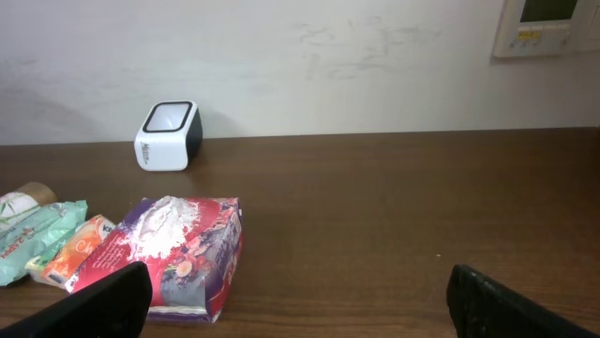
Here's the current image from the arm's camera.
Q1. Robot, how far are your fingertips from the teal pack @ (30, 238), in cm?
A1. 37.5 centimetres

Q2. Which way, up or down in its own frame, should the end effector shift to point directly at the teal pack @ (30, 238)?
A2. down

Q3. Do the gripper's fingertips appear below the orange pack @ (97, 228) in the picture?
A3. yes

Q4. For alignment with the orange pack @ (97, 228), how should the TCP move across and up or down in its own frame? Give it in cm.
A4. 21.0 centimetres to the left / 11.7 centimetres down

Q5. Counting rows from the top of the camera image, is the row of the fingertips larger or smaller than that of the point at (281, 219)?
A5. larger

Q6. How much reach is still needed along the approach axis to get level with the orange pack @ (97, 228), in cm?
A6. 18.7 centimetres

